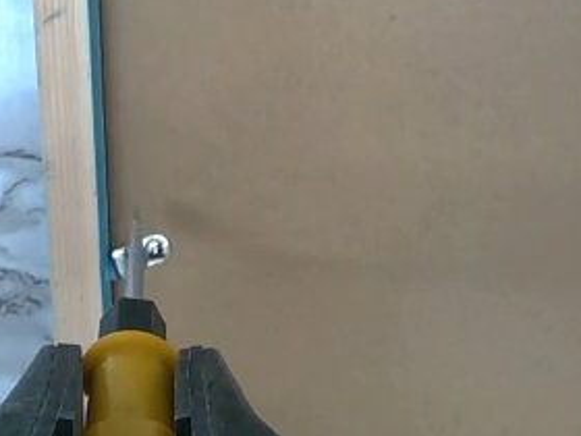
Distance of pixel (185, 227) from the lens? 228 mm from the camera.
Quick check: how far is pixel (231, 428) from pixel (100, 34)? About 145 mm apart.
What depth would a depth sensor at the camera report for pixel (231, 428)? It's about 100 mm away.
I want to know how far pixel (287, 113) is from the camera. Looks like 221 mm.
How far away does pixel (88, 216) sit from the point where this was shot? Close to 225 mm.
